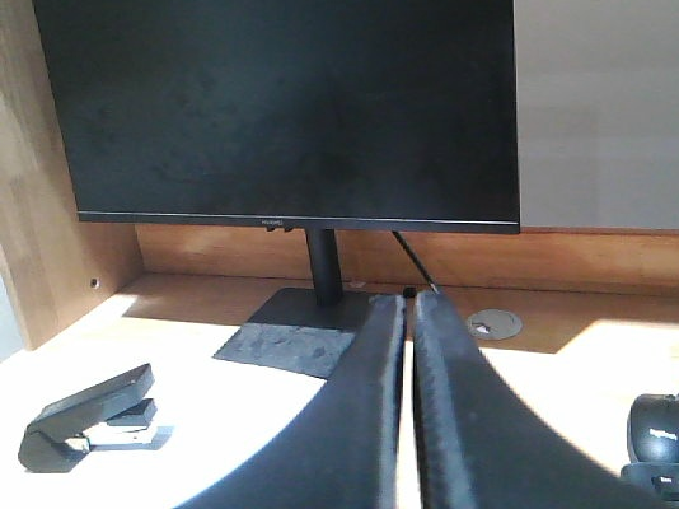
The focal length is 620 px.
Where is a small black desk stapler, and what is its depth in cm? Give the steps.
Position in the image: (108, 414)
Edges: (18, 457), (153, 401)
Size in the image = √((153 − 18)² + (457 − 401)²) = 146 px
Physical size ≈ 13.7 cm
Distance = focal length × physical size / size in the image = 620 × 13.7 / 146 = 58.2 cm
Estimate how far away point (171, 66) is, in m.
0.672
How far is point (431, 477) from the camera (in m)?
0.082
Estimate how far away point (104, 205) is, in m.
0.754
